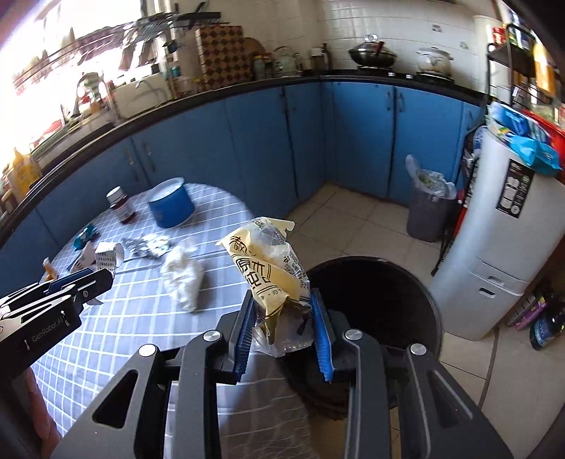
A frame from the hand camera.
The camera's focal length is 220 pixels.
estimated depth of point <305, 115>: 42.0 in
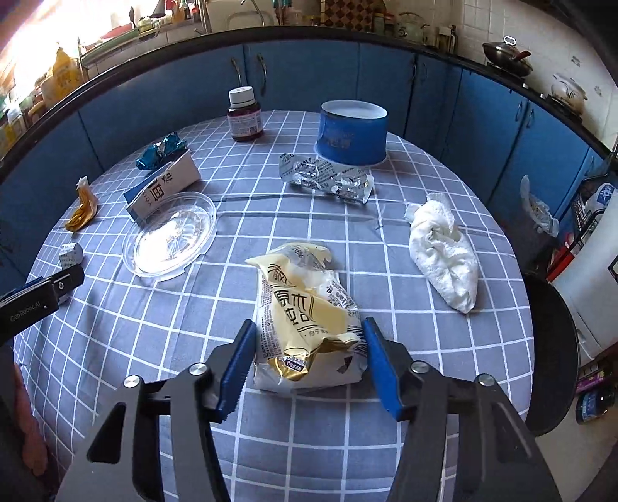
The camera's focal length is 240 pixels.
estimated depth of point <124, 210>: 8.0 in
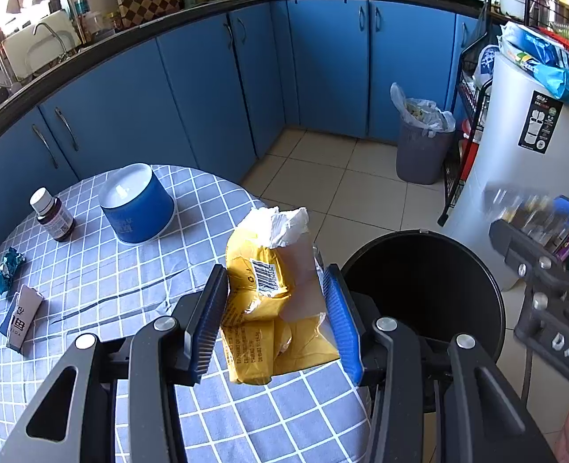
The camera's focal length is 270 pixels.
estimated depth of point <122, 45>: 18.4 in
